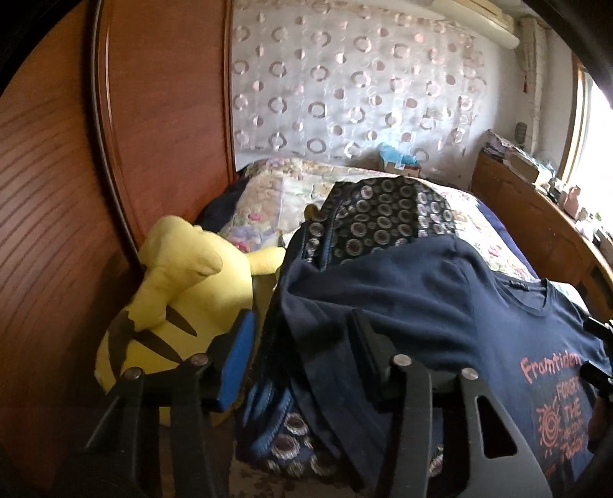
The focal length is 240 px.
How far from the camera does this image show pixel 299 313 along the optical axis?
116 millimetres

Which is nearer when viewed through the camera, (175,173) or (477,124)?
(175,173)

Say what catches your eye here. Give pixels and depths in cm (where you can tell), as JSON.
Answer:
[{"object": "wooden cabinet", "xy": [536, 230]}, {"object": "yellow plush toy", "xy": [184, 291], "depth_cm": 33.2}]

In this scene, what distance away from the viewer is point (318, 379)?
0.349 ft

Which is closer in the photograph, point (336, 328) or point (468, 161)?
point (336, 328)

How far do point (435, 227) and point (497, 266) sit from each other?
80.5 cm

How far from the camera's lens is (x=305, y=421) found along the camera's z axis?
0.327 ft

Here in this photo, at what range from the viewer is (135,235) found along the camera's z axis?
45.2 cm

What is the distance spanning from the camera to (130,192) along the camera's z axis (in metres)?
0.428

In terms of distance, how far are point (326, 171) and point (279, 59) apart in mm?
1078

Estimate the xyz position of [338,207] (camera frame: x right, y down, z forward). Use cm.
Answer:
(3.6, -4.9, 22.1)

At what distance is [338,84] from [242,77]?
0.747m

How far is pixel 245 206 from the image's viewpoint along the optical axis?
2.527ft

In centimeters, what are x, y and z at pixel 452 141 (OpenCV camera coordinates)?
(131.9, -101.7, 156.0)

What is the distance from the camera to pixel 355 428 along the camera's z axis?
90 mm

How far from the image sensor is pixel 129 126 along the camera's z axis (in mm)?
364

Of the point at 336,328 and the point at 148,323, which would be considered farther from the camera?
the point at 148,323

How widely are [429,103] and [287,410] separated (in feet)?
6.994
